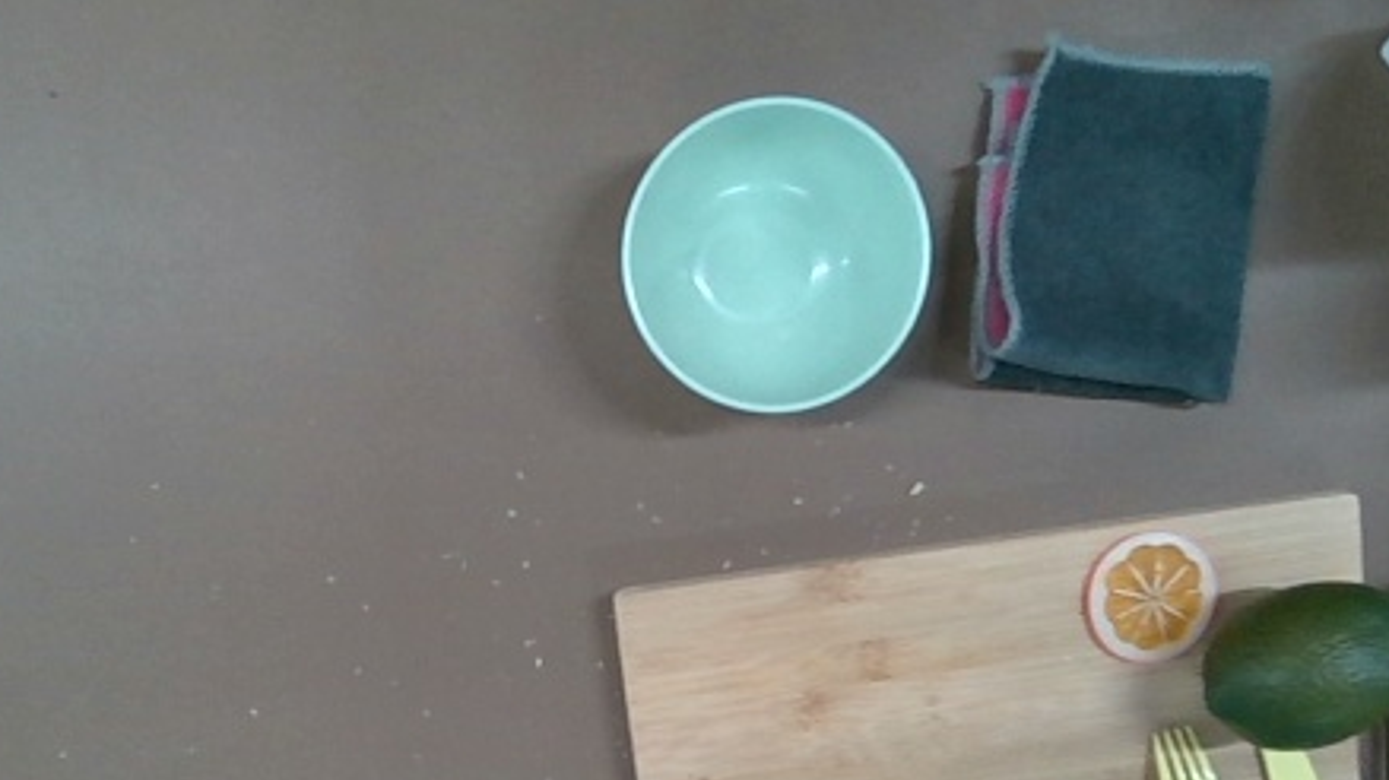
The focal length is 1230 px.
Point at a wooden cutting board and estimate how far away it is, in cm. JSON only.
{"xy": [895, 775], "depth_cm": 54.9}
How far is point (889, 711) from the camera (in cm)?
54.5
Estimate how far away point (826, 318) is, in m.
0.511
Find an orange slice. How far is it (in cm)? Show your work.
Position in the image: (1149, 594)
Endpoints: (1151, 534), (1151, 661)
Size in pixels = 661 - 534 = 127 px
True size: about 5.6 cm
Distance = focal length * true size / size in pixels = 1230 * 5.6 / 127 = 54.2 cm
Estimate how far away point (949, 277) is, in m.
0.530
